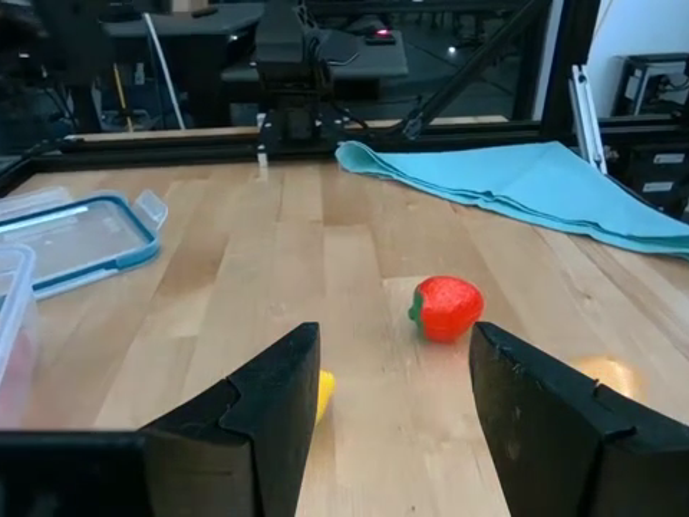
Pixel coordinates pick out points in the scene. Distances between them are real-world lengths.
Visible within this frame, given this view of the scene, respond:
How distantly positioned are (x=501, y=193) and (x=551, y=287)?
16.4cm

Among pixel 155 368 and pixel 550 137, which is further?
pixel 550 137

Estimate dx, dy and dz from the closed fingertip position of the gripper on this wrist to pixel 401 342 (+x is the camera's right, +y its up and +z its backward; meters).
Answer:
(0.026, -0.038, -0.212)

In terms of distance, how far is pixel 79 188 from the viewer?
0.58 m

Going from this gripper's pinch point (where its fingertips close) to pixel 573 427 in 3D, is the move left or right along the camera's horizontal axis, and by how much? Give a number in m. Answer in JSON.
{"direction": "right", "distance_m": 0.019}

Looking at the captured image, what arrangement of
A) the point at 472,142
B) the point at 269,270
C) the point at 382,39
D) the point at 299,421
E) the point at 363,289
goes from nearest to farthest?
the point at 299,421
the point at 363,289
the point at 269,270
the point at 472,142
the point at 382,39

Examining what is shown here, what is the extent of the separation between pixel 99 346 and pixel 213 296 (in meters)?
0.09

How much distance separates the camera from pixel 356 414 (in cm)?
26.9

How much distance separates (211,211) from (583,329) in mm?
378

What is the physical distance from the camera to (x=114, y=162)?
2.109 feet

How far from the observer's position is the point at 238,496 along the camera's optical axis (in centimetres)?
5.5

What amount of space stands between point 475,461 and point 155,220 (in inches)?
14.76

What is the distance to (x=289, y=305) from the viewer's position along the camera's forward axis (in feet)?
1.19

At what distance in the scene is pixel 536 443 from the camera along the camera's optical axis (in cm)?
7.3

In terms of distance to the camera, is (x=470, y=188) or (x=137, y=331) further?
(x=470, y=188)

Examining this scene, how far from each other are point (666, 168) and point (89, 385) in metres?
0.78

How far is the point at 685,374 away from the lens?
287 millimetres

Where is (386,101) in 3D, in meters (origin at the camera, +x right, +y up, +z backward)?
(0.083, 0.309, -0.914)

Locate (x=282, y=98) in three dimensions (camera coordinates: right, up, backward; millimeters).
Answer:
(-83, 213, -623)

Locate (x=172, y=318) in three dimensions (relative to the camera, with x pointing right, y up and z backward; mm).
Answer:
(-130, -45, -354)

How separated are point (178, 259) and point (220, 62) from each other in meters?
0.60

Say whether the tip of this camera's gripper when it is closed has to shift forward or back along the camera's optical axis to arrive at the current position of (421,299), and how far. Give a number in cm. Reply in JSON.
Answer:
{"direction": "forward", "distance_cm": 19.8}

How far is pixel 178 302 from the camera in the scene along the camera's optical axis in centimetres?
37.0

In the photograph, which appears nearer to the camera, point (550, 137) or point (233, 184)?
point (233, 184)

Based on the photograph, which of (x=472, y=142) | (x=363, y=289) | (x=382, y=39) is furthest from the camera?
(x=382, y=39)

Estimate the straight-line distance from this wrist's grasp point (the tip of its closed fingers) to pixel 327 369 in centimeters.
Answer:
20.1

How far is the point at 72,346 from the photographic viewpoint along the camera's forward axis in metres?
0.33
